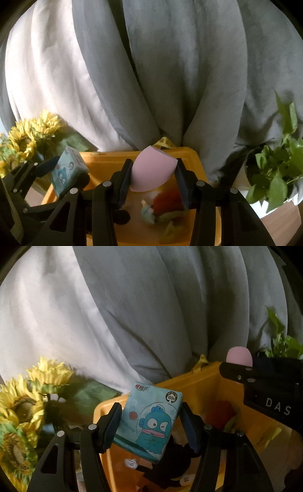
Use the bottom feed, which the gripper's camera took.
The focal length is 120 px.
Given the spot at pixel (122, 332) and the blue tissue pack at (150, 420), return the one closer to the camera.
The blue tissue pack at (150, 420).

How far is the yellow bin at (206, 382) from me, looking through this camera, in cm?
23.8 cm.

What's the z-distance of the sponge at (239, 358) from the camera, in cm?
10.3 cm.

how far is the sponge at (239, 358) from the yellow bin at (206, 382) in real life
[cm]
14.2 cm.

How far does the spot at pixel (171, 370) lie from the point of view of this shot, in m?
0.251 m.

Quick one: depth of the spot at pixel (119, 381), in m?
0.244 m.

